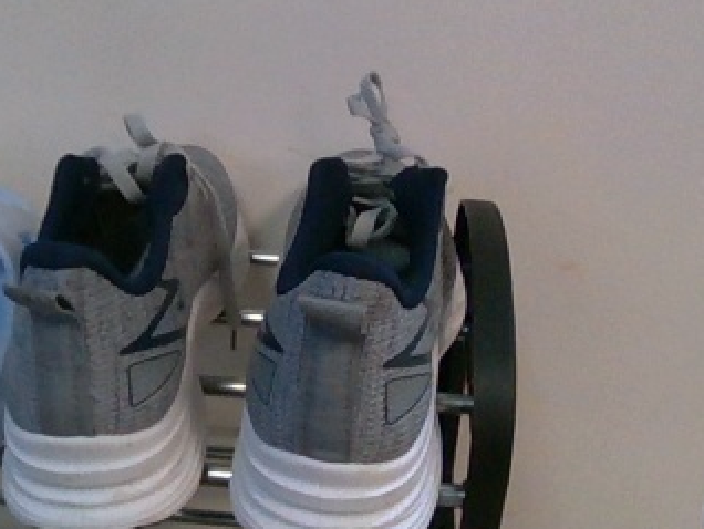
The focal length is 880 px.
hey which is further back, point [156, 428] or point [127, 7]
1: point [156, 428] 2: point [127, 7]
2
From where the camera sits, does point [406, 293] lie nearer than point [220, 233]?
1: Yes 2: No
1
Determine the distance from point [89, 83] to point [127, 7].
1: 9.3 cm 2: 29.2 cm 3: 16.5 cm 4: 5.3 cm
4
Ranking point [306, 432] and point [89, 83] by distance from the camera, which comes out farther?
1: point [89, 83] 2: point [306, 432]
1
